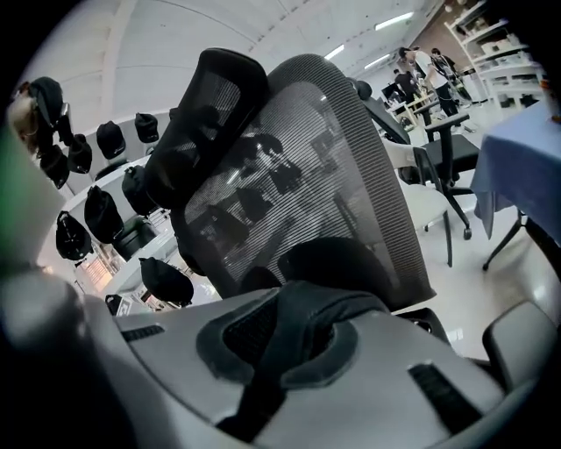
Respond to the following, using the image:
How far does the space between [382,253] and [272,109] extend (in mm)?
270

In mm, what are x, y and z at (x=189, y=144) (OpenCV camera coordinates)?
(-185, -158, 210)

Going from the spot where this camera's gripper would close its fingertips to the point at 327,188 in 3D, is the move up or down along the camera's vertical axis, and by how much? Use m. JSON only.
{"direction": "up", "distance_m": 0.100}

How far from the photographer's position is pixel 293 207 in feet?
0.653

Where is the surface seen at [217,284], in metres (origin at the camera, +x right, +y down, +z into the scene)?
(-0.178, 0.168, 0.325)

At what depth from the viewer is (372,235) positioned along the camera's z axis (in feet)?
0.520

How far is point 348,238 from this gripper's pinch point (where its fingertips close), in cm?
12.6

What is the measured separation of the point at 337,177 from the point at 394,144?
2.495 ft

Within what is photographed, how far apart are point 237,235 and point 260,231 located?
0.195 feet

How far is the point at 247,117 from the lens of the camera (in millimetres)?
187

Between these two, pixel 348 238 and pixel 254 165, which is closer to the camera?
pixel 348 238

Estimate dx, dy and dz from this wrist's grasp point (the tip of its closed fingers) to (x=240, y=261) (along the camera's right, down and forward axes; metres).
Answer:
(-0.084, 0.031, 0.169)

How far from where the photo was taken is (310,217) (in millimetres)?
192

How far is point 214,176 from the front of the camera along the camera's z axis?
25.8 centimetres

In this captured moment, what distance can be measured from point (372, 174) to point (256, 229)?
7.86 inches

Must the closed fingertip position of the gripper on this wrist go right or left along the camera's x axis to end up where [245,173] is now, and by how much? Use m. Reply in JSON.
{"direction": "left", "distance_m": 0.058}

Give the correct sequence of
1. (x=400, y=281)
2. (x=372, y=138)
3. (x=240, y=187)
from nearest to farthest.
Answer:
(x=372, y=138), (x=400, y=281), (x=240, y=187)

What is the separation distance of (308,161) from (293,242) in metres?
0.125

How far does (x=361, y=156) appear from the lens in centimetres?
14.1

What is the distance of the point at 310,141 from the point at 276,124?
62 mm

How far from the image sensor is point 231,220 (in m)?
0.260

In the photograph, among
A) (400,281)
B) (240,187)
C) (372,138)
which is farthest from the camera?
(240,187)

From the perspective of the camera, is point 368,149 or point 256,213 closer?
point 368,149

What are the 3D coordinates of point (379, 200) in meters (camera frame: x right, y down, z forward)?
(0.123, -0.029, 0.145)

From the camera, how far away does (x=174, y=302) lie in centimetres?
39.6

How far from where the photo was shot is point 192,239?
1.072ft

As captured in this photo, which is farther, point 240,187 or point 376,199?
point 240,187
